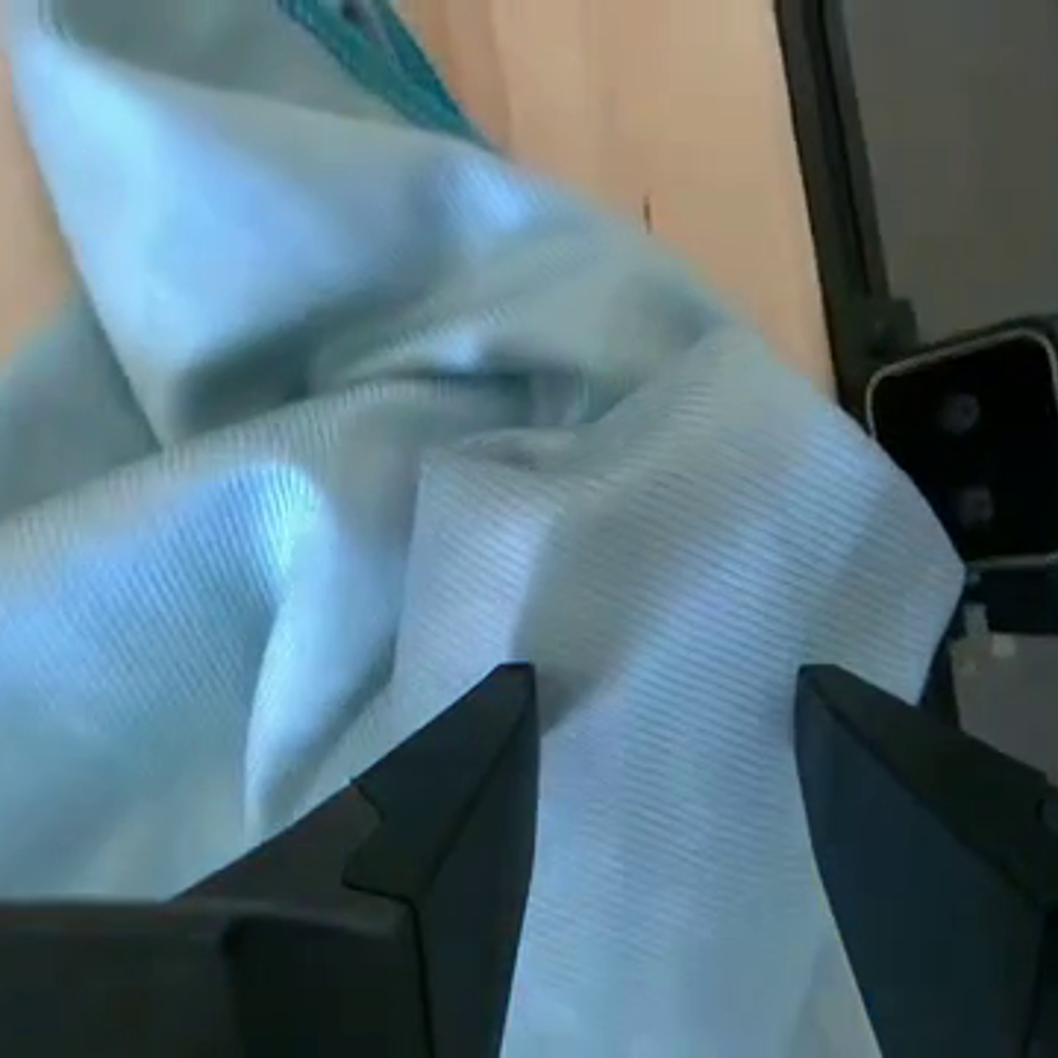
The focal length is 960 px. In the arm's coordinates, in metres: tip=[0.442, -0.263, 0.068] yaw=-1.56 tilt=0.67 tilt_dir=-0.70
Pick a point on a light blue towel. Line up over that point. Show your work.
Light blue towel: at (648, 601)
Spot straight below the gripper: (632, 702)
Error right in the picture: about 0.001 m
Error up in the picture: about 0.012 m
Picture right, in the arm's axes = (cos(yaw), sin(yaw)) = (cos(-1.56), sin(-1.56)) = (0.011, -1.000)
Picture up, in the arm's axes = (-sin(yaw), cos(yaw)) = (1.000, 0.011)
Move = error right * picture right + error up * picture up = 0.001 * (0.011, -1.000) + 0.012 * (1.000, 0.011) = (0.012, -0.001) m
New position = tip + move = (0.442, -0.263) + (0.012, -0.001) = (0.454, -0.264) m
Length of the move = sqrt(0.012^2 + (-0.001)^2) = 0.012 m
Lined up to begin with (within 0.02 m)? 0.012 < 0.02, so yes
